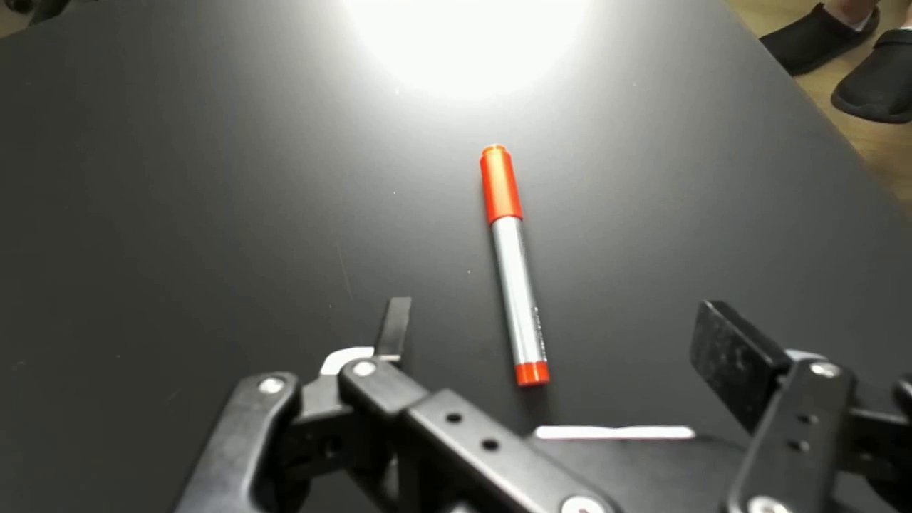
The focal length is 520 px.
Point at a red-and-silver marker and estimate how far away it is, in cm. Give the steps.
Pixel: (513, 267)
Edge pixels: (492, 145), (533, 385)
Size in the image = sqrt((533 - 492)^2 + (385 - 145)^2) = 243 px
Actual size ≈ 13.9 cm
Depth = focal length * actual size / size in the image = 520 * 13.9 / 243 = 29.7 cm
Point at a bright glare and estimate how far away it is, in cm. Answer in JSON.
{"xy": [466, 35], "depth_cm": 35.9}
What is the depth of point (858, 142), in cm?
112.5
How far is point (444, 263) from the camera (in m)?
0.301
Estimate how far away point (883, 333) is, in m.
0.261
